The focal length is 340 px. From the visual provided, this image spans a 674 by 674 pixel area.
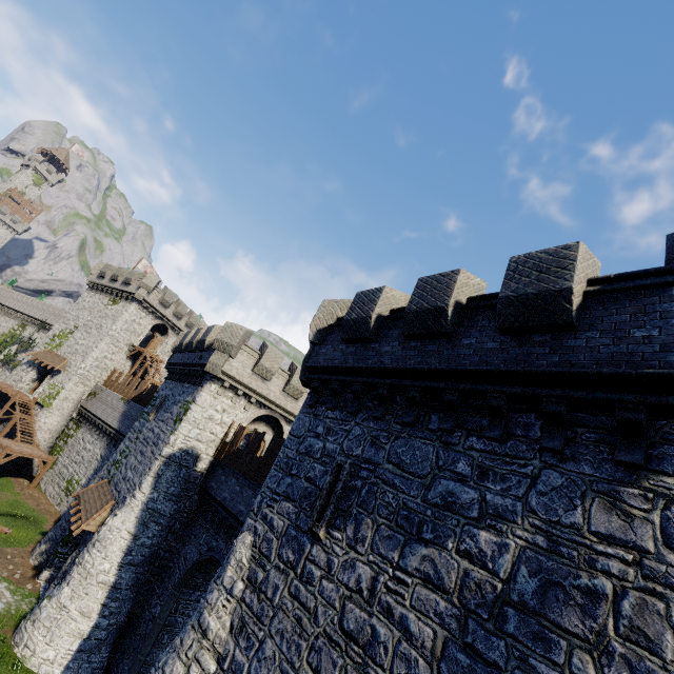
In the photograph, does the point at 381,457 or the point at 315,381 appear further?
the point at 315,381

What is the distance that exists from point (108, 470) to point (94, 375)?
18293mm

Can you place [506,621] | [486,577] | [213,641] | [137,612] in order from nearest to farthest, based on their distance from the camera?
[506,621] < [486,577] < [213,641] < [137,612]

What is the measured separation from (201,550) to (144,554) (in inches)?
128

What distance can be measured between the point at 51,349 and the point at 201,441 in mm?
31876

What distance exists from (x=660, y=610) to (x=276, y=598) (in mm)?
7026

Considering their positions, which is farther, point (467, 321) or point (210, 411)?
point (210, 411)

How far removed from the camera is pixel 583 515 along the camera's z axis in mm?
4945

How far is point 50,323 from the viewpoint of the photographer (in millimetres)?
45250

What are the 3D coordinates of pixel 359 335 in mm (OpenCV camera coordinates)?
(685, -48, 10195)

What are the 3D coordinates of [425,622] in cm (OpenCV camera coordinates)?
(146, 468, 551)

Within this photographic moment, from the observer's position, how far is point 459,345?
7723 mm

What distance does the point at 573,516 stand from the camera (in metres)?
5.02

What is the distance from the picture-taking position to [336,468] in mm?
8688

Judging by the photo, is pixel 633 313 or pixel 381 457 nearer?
pixel 633 313

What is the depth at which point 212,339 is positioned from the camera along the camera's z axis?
21672mm

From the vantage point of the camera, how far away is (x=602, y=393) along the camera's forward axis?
5.30 m

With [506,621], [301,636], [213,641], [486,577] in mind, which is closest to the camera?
[506,621]

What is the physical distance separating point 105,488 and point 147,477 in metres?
5.54

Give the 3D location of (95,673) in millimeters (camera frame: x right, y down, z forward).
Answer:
(-10836, 15086, 15109)

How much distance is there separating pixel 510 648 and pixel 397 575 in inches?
79.8

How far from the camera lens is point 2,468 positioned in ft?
101

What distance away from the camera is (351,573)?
22.6 feet
